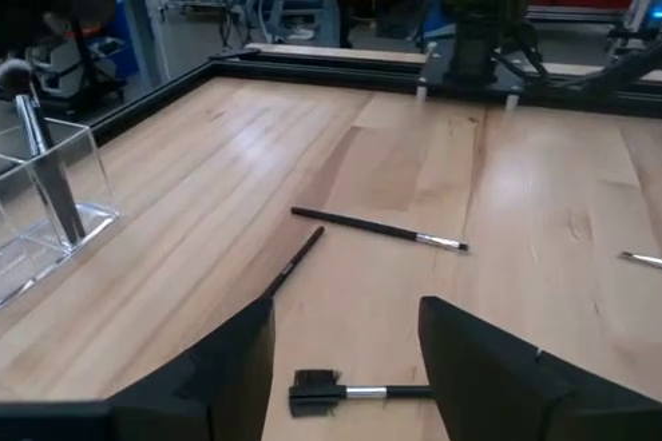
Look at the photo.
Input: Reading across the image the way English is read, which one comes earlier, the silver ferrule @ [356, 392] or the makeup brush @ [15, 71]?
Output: the makeup brush
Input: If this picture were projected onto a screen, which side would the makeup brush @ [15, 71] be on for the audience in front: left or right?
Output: left
